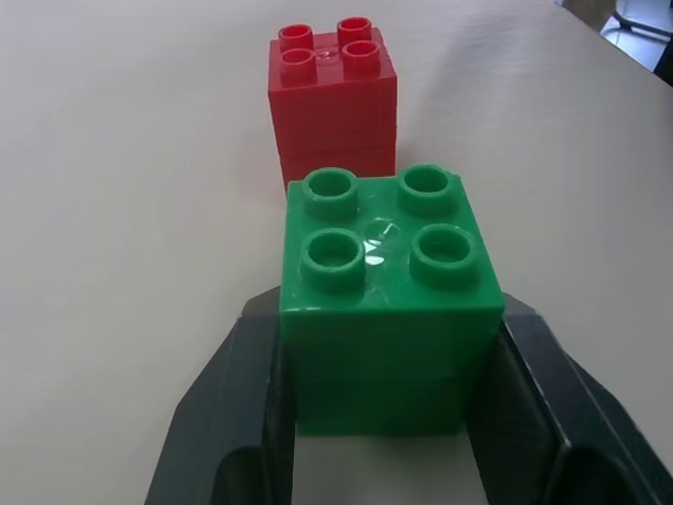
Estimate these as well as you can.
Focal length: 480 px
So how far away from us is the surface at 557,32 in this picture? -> Around 20.9 cm.
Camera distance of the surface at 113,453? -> Around 8.5 cm.
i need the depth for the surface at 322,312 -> Around 6.8 cm.
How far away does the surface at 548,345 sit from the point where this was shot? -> Around 6.9 cm.
